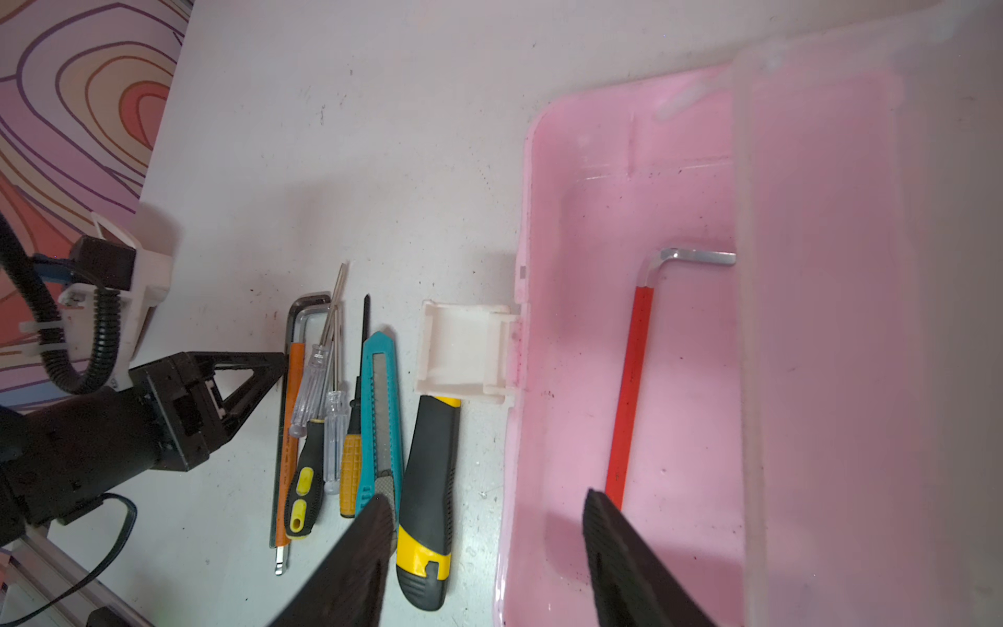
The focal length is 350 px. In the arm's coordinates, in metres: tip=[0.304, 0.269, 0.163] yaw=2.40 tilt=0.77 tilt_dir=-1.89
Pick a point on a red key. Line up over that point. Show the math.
Red key: at (630, 391)
Where the gripper would land: (563, 443)
Gap right in the picture ≈ 0.043 m
Gap up in the picture ≈ 0.030 m
Picture right, in the arm's axes = (cos(yaw), sin(yaw)) = (cos(2.40), sin(2.40)) = (-0.737, 0.675)
Picture up, in the arm's axes = (-sin(yaw), cos(yaw)) = (-0.675, -0.737)
Move = gap right · picture right + gap up · picture up = 0.043 · (-0.737, 0.675) + 0.030 · (-0.675, -0.737) = (-0.052, 0.007) m
Goal = tip + move = (0.304, 0.269) + (-0.052, 0.007) = (0.252, 0.276) m
Length of the move = √((-0.052)² + 0.007²) = 0.052 m
Lined up before moving (within 0.02 m)? 0.052 ≥ 0.02, so no
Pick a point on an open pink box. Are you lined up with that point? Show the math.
Open pink box: at (575, 162)
Where the gripper would land: (563, 443)
Gap right in the picture ≈ 0.022 m
Gap up in the picture ≈ 0.172 m
Picture right, in the arm's axes = (cos(yaw), sin(yaw)) = (cos(2.40), sin(2.40)) = (-0.737, 0.675)
Picture up, in the arm's axes = (-sin(yaw), cos(yaw)) = (-0.675, -0.737)
Move = gap right · picture right + gap up · picture up = 0.022 · (-0.737, 0.675) + 0.172 · (-0.675, -0.737) = (-0.132, -0.112) m
Goal = tip + move = (0.304, 0.269) + (-0.132, -0.112) = (0.172, 0.157) m
Length of the move = √((-0.132)² + (-0.112)²) = 0.173 m
Lined up (within 0.02 m)? 0.173 ≥ 0.02, so no
